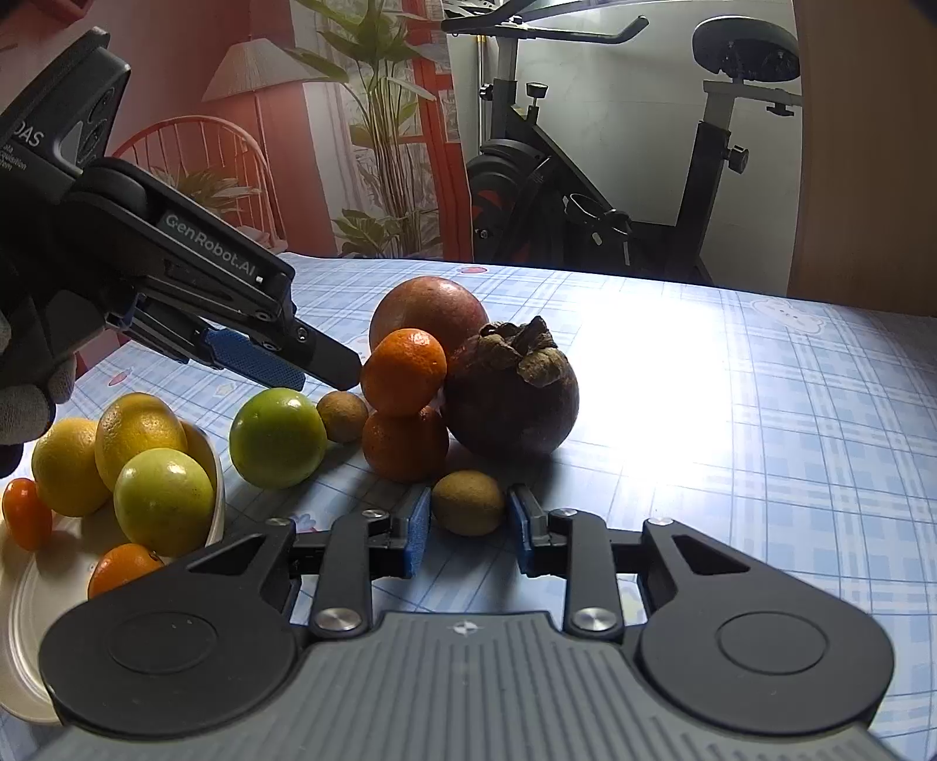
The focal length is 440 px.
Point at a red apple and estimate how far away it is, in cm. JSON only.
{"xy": [428, 311], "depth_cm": 21.4}
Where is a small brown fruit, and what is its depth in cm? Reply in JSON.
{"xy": [469, 516], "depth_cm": 15.1}
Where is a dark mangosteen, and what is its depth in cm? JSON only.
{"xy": [510, 404], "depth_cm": 16.4}
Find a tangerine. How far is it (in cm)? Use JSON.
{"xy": [123, 568], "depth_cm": 11.4}
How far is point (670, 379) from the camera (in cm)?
22.7
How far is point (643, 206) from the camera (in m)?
1.088
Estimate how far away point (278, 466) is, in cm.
17.6
